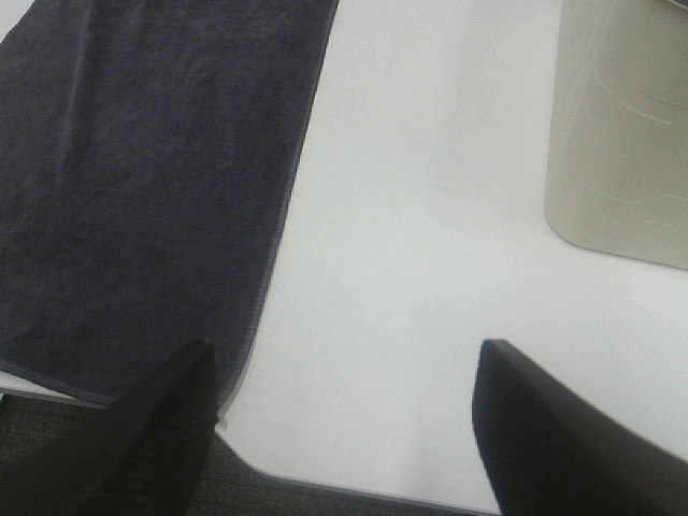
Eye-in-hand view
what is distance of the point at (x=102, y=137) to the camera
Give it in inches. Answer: 17.8
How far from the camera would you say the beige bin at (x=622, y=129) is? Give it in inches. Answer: 11.8
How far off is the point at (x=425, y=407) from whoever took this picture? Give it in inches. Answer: 13.1
